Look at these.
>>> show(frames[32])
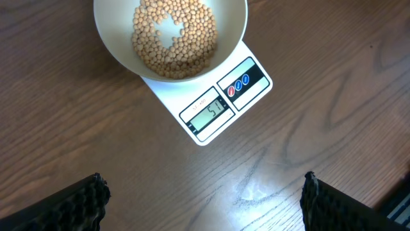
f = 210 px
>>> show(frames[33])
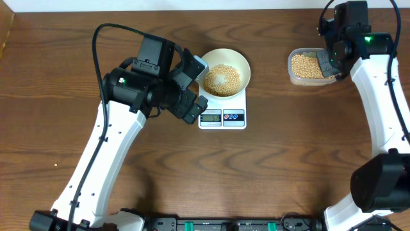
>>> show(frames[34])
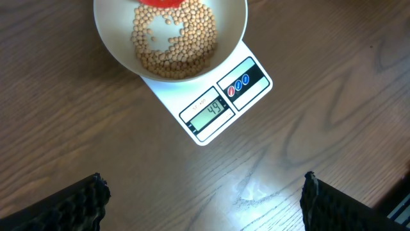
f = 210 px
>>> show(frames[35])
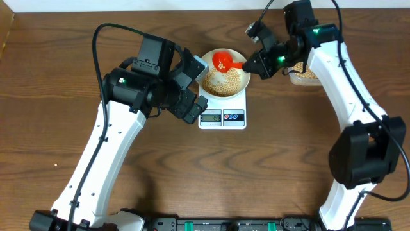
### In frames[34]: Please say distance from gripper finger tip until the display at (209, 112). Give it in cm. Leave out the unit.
21.8

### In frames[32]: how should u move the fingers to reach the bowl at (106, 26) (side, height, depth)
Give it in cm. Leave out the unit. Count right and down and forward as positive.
[-11.2, -6.1, 18.0]

